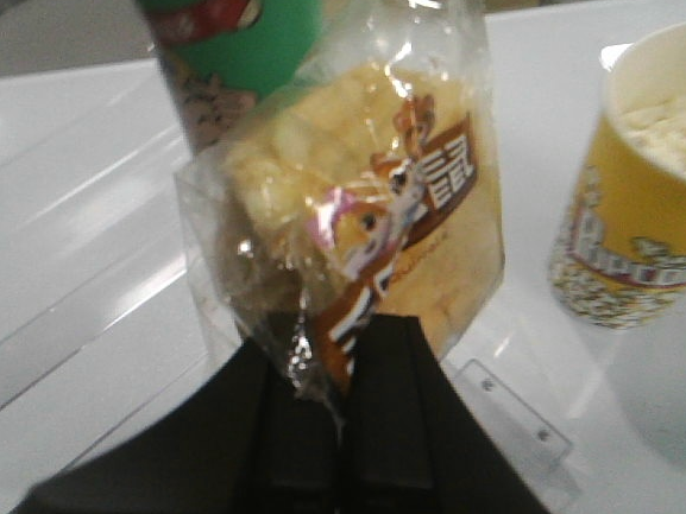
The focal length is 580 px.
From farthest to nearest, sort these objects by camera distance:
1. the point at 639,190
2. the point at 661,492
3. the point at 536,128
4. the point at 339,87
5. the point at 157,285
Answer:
the point at 536,128, the point at 157,285, the point at 661,492, the point at 639,190, the point at 339,87

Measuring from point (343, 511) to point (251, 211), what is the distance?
0.155 feet

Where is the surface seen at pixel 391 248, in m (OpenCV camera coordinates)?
(0.009, -0.002, 0.105)

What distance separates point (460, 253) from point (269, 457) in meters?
0.080

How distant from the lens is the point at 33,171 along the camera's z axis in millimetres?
533

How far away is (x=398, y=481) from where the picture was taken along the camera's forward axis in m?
0.071

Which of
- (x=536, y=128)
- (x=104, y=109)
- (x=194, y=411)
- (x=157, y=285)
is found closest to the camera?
(x=194, y=411)

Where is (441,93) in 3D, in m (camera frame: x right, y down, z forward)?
(0.021, -0.036, 0.125)

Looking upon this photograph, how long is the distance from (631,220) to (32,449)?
403mm

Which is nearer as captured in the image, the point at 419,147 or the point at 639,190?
the point at 419,147

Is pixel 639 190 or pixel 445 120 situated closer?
pixel 445 120

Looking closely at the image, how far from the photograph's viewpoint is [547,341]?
42.0cm

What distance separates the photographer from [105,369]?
0.427 metres

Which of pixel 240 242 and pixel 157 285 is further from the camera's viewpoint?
pixel 157 285

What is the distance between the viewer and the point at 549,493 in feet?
1.213

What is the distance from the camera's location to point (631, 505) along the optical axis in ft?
1.192

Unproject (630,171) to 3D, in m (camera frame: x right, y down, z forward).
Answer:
(0.145, -0.043, 0.295)

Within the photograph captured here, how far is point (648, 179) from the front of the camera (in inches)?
11.37

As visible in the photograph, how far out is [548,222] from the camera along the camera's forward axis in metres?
0.472

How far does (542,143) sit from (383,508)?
49.1 cm

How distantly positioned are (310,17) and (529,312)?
30.4 cm

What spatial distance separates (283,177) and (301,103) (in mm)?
23

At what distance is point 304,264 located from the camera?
9.4 centimetres
